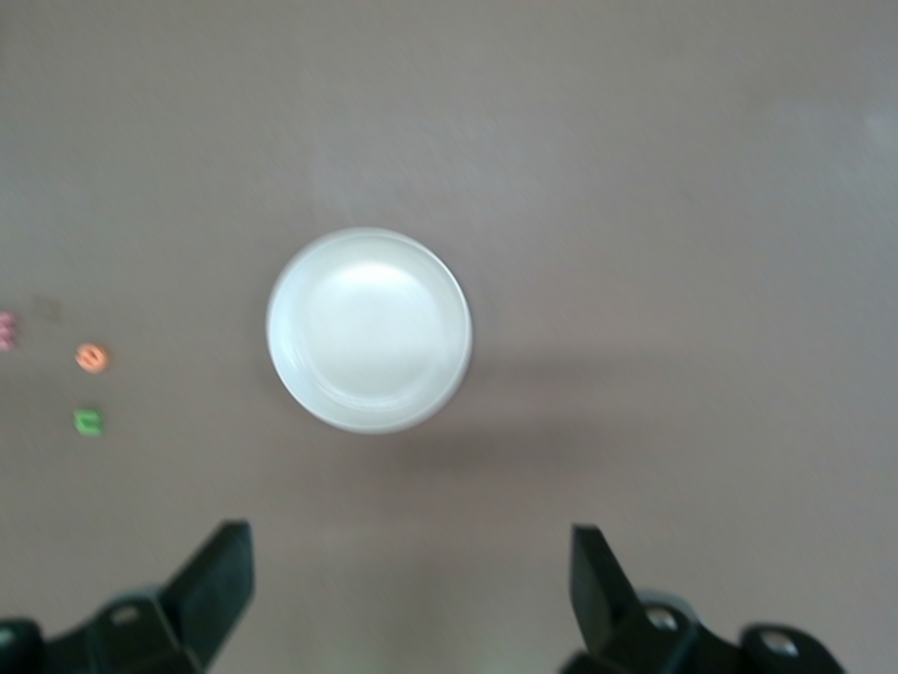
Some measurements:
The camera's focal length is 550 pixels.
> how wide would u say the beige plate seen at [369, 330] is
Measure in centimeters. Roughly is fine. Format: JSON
{"answer_cm": 20}
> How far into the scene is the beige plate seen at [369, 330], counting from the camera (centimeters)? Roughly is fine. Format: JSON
{"answer_cm": 55}
